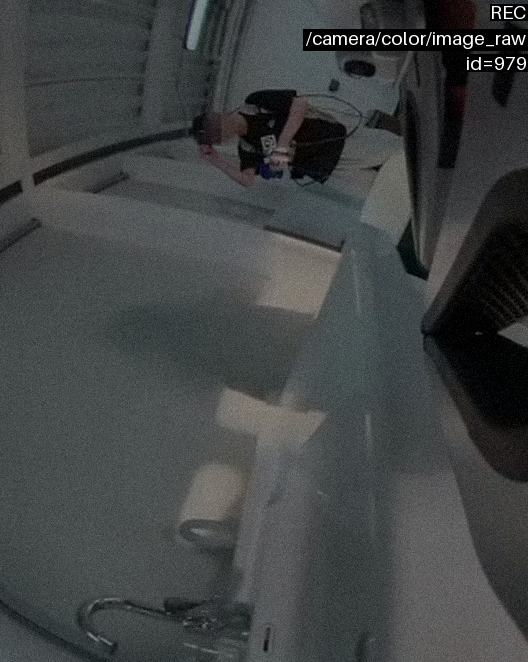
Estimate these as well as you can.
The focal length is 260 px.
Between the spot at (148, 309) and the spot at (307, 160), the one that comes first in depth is the spot at (148, 309).
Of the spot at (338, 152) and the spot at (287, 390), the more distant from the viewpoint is the spot at (338, 152).
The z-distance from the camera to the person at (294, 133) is 1.15 m.
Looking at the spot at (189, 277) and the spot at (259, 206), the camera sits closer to the spot at (189, 277).
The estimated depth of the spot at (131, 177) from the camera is 2.15 m.
